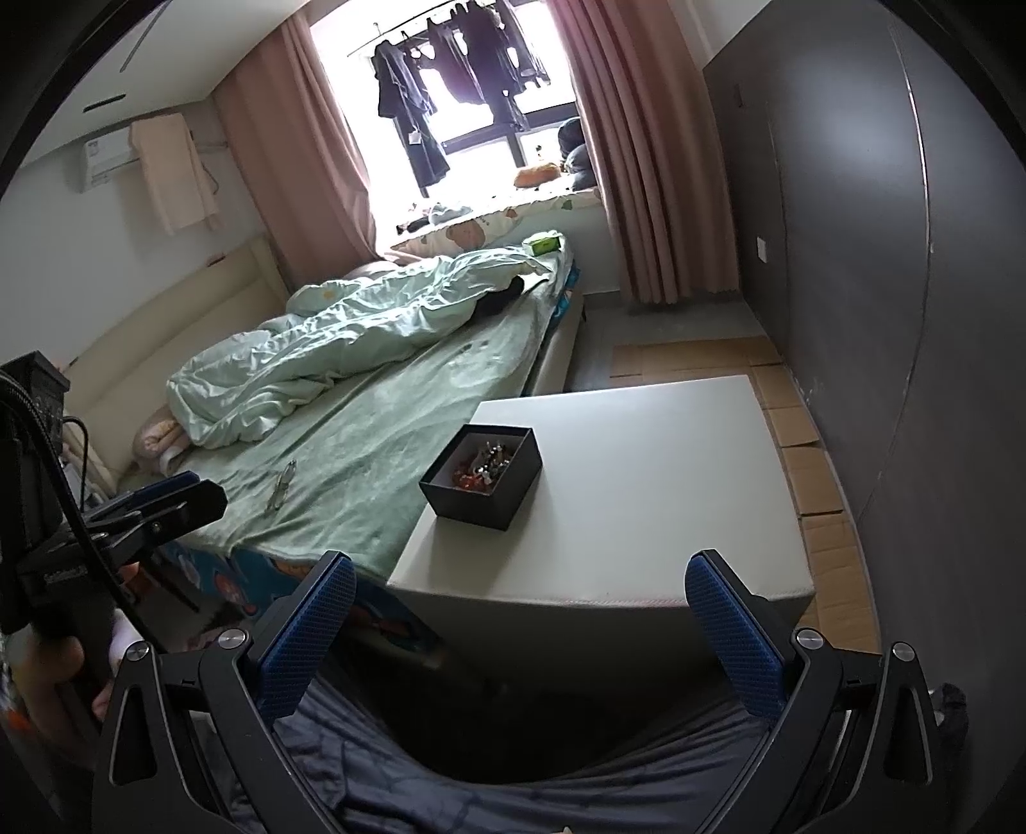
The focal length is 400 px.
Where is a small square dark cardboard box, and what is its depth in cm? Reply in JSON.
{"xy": [493, 508], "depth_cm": 42.0}
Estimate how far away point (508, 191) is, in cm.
221.2
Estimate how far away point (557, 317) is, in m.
1.29
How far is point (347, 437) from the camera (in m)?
0.72
